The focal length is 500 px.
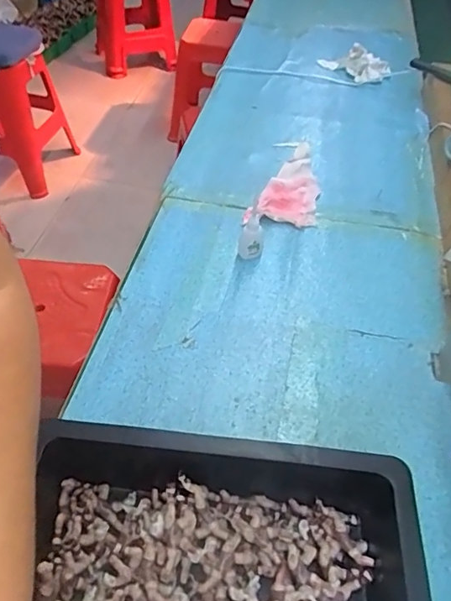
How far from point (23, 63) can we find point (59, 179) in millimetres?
503

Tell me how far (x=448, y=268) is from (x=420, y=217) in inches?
4.08

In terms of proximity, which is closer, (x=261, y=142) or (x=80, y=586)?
(x=80, y=586)

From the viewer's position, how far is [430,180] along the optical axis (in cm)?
82.3

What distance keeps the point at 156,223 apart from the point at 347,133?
16.10 inches

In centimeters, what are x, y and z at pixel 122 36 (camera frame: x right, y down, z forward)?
(-50.4, -128.8, 236.7)

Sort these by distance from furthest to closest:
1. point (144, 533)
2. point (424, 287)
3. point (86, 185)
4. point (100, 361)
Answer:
1. point (86, 185)
2. point (424, 287)
3. point (100, 361)
4. point (144, 533)

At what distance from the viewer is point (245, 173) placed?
0.837m

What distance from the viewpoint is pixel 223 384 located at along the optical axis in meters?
0.565

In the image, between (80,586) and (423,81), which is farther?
(423,81)

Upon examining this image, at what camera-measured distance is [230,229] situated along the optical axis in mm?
734

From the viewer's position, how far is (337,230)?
2.411ft

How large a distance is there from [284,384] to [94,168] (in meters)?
1.830

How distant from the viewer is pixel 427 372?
583mm

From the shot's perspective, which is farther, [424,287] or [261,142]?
[261,142]

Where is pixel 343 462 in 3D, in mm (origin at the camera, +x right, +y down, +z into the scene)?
(95, 130, 413)

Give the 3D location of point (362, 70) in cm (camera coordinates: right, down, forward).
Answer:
(28.3, -47.7, 102.5)

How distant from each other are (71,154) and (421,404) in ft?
6.488

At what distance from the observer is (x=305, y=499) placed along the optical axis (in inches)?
17.91

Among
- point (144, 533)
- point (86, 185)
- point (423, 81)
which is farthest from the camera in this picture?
point (86, 185)

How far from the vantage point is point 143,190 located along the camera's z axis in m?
2.081

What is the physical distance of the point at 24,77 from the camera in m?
1.687

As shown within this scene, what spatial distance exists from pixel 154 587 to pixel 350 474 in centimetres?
17.6
